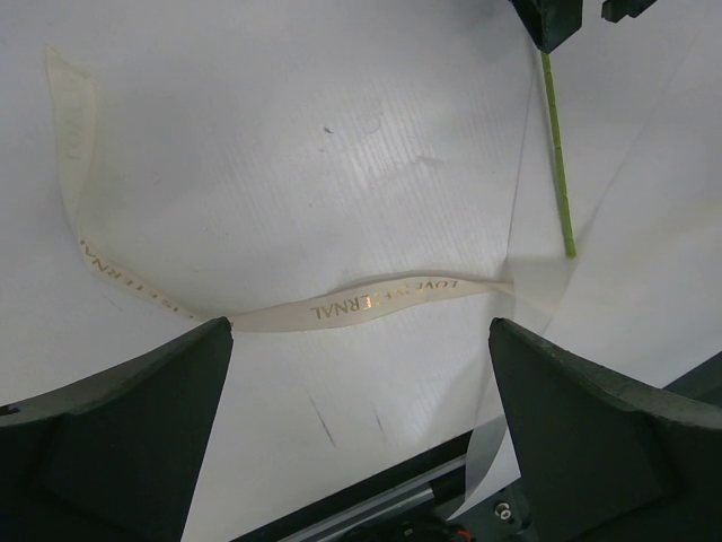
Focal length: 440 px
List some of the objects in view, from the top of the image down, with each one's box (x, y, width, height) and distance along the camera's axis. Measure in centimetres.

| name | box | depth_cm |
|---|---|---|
| translucent plastic sheet | [467, 2, 255, 504] | 37.8 |
| cream printed ribbon | [46, 47, 467, 285] | 25.6 |
| translucent plastic sheet | [454, 78, 120, 439] | 35.0 |

